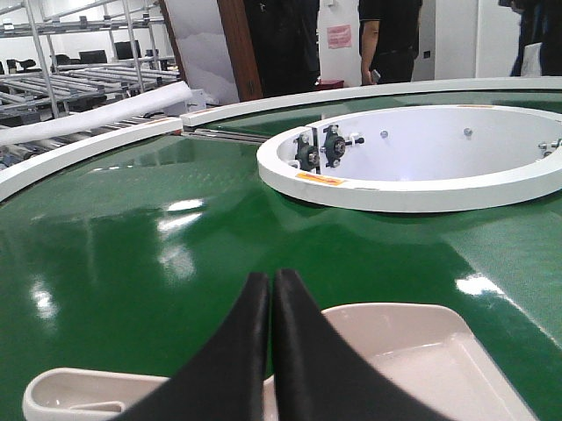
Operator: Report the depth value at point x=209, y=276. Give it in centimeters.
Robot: 49.3
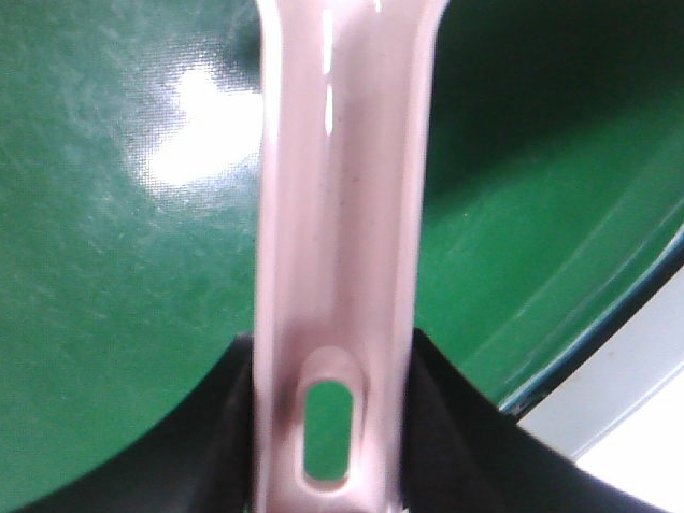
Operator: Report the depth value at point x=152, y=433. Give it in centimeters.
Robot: 8.0
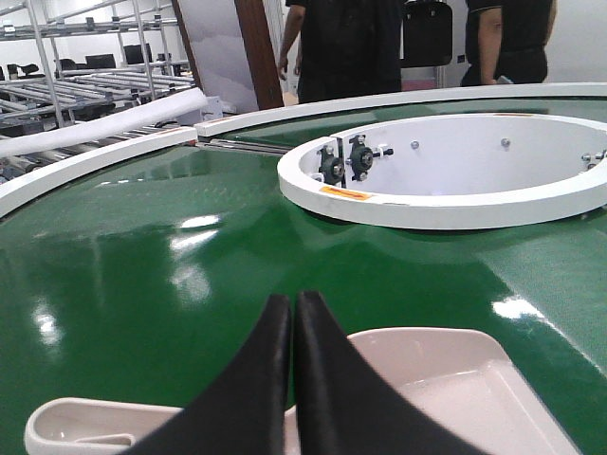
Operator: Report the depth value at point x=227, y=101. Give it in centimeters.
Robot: 216.4
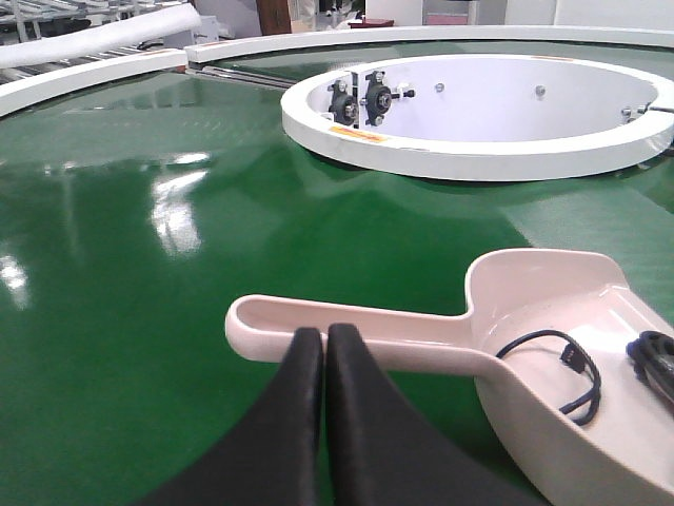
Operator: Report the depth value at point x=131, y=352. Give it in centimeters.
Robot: 35.1
